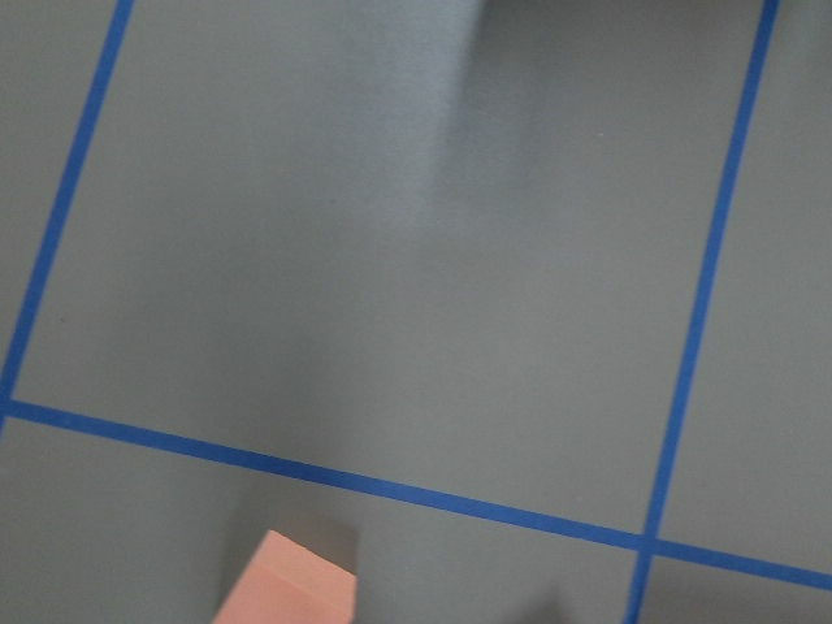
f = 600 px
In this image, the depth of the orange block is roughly 30.0 centimetres.
